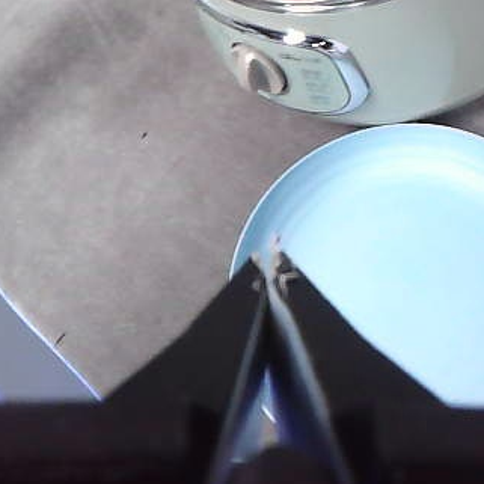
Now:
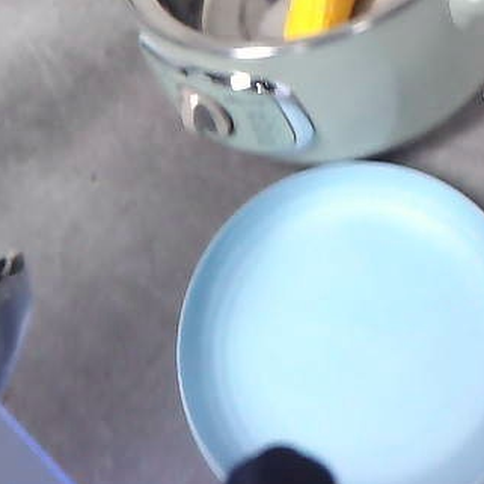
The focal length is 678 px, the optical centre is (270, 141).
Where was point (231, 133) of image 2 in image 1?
[284, 91]
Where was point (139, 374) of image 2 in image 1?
[189, 325]
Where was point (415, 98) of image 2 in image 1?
[473, 58]
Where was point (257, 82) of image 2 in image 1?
[312, 39]
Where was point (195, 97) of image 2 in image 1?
[249, 54]
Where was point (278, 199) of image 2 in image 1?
[328, 159]
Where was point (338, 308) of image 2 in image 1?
[387, 266]
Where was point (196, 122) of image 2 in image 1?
[251, 79]
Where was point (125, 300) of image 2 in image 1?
[176, 254]
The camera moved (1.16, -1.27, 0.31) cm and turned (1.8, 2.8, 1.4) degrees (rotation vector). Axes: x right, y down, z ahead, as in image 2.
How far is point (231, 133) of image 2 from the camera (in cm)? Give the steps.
Same point in image 1: (284, 91)
Lens distortion: small
Without the rotation = (284, 91) rotated by (-1.8, -2.8, -1.4) degrees = (250, 112)
Parallax in y = 112 - 133 = -21 px
Pixels from centre = 112 - 141 = -29 px
Depth = (focal length × move down - pixels from centre × move ahead) / parallax = (678 × (-1.27) - (-29) × 0.31) / (-21) = (-861.06 - (-8.99)) / (-21) = -852.07 / (-21) = 40.6 cm
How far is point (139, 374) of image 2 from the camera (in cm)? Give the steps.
Same point in image 1: (189, 325)
Lens distortion: small
Without the rotation = (189, 325) rotated by (-1.8, -2.8, -1.4) degrees = (159, 352)
Parallax in y = 352 - 374 = -22 px
Pixels from centre = 352 - 141 = 211 px
Depth = (focal length × move down - pixels from centre × move ahead) / parallax = (678 × (-1.27) - 211 × 0.31) / (-22) = (-861.06 - 65.41) / (-22) = -926.47 / (-22) = 42.1 cm
